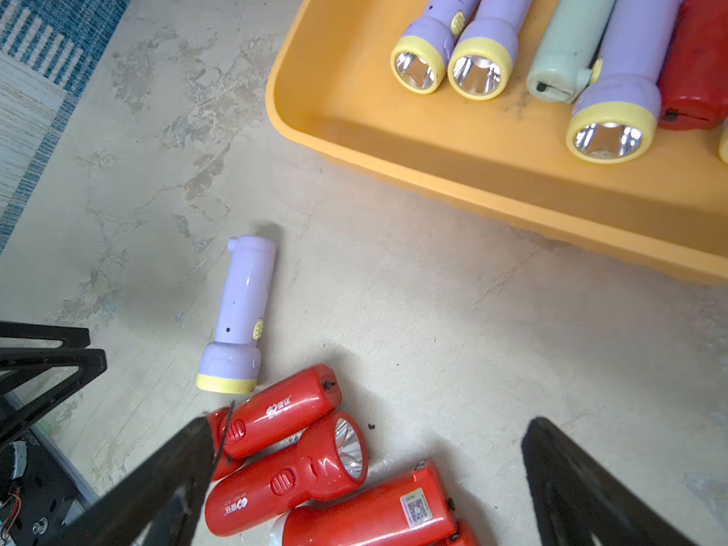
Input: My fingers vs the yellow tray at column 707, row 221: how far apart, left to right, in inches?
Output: right 8.2
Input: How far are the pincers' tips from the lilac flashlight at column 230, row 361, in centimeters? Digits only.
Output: 19.3
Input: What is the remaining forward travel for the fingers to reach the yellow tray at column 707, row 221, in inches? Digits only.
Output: 5.0
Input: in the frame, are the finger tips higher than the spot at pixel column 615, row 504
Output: yes
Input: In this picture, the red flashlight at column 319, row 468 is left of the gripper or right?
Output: left
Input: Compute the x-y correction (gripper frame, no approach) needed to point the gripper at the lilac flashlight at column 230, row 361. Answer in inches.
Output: left 4.4; down 3.6
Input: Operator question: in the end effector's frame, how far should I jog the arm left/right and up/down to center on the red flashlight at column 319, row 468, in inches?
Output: left 1.3; down 4.6
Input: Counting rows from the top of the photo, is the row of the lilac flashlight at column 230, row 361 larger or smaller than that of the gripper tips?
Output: smaller
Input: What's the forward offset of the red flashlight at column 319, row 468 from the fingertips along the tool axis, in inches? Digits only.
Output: 2.6
